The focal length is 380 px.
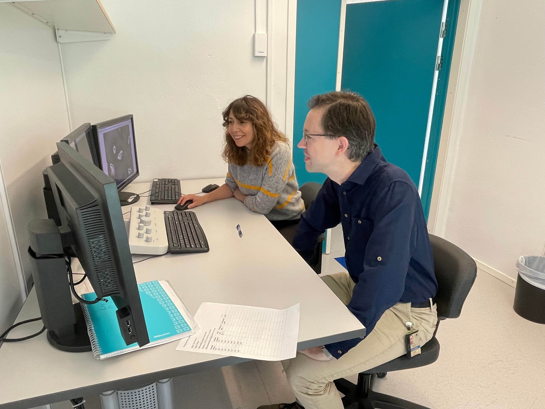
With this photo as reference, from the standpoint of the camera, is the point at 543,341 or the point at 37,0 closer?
the point at 37,0

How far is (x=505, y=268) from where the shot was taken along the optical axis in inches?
104

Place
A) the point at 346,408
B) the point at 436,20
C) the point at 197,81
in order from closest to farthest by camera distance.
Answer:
the point at 346,408 < the point at 197,81 < the point at 436,20

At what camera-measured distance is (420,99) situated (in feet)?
10.00

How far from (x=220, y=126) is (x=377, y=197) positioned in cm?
151

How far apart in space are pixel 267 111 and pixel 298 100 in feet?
2.56

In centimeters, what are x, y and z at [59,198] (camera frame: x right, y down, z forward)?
(-49, -1, 87)

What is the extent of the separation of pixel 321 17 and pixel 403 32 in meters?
0.80

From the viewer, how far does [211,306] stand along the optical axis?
3.38 feet

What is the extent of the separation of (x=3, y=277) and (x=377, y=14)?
114 inches

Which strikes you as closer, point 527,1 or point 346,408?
point 346,408

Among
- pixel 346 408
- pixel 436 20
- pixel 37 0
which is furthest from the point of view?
pixel 436 20

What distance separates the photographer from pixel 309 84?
2.60 meters

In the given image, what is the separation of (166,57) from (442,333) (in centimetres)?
226

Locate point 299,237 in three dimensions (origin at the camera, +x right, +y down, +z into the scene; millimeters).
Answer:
(118, 147, 1661)

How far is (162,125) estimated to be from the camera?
234 centimetres

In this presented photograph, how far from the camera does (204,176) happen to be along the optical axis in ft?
8.28

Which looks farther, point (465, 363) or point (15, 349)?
point (465, 363)

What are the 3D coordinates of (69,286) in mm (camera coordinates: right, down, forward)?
(-465, 188, 860)

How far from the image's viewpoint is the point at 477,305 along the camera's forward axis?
2393 millimetres

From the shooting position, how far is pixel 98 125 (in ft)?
5.33

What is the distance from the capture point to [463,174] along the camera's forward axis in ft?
9.59

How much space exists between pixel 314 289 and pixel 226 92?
166 cm
